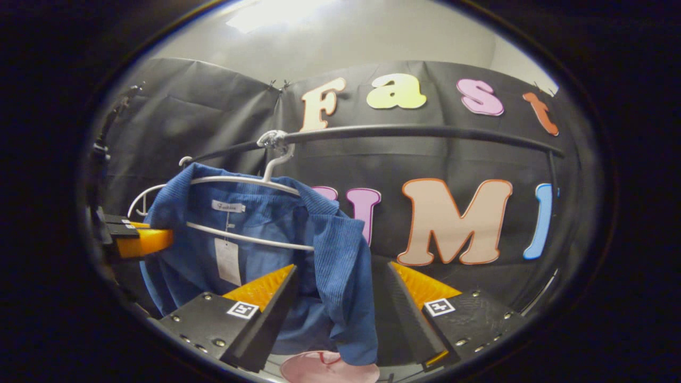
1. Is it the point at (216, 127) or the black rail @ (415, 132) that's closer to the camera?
The black rail @ (415, 132).
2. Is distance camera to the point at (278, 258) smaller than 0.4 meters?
Yes
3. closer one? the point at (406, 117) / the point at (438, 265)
It looks like the point at (438, 265) is nearer.
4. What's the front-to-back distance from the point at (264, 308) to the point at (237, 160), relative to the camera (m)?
By about 0.600 meters.
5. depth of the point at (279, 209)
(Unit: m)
I'd estimate 0.215 meters.
